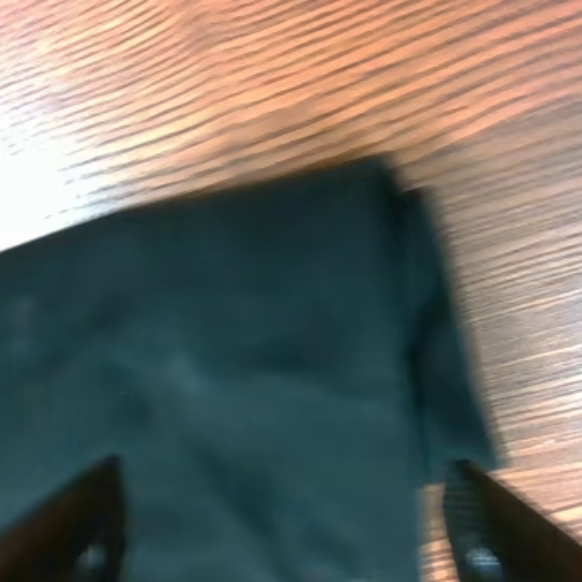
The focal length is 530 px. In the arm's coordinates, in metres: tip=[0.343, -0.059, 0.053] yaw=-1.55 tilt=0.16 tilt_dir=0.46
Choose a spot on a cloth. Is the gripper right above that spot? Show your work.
Cloth: pixel (212, 337)
Going straight down, the gripper lands at: (310, 346)
Gap right in the picture ≈ -0.029 m
Gap up in the picture ≈ 0.002 m
Picture right, in the arm's axes = (cos(yaw), sin(yaw)) = (cos(-1.55), sin(-1.55)) = (0.021, -1.000)
Picture up, in the arm's axes = (-sin(yaw), cos(yaw)) = (1.000, 0.021)
Move = gap right × picture right + gap up × picture up = -0.029 × (0.021, -1.000) + 0.002 × (1.000, 0.021) = (0.001, 0.029) m
Goal = tip + move = (0.343, -0.059) + (0.001, 0.029) = (0.344, -0.030) m
Distance to move = √(0.001² + 0.029²) = 0.029 m
Lined up (within 0.02 m)? 0.029 ≥ 0.02, so no
